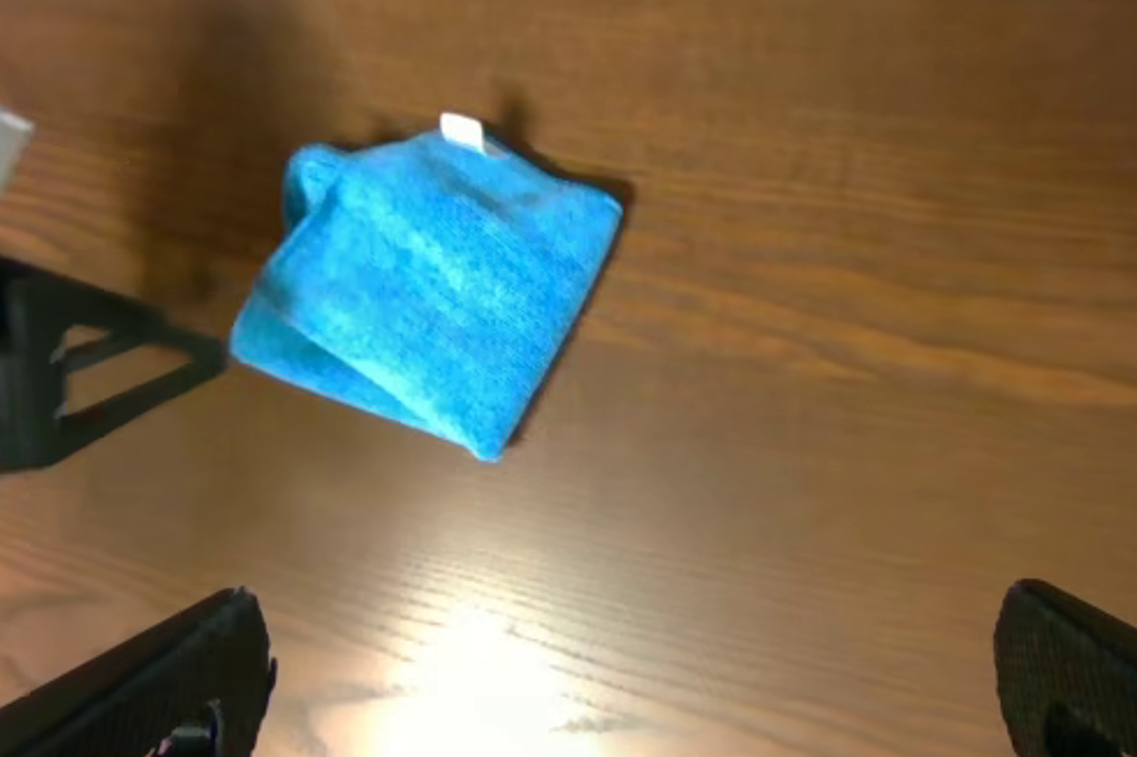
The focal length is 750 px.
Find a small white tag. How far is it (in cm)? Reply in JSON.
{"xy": [461, 128], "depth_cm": 36.2}
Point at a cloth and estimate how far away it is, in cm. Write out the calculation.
Location: (429, 272)
Endpoints: (368, 409), (472, 148)
Size in the image = √((472 - 368)² + (409 - 148)²) = 281 px
Actual size ≈ 13.7 cm
Depth = focal length · actual size / size in the image = 750 · 13.7 / 281 = 36.6 cm
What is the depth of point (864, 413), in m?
0.35
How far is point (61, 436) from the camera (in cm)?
27.2
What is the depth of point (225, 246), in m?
0.41
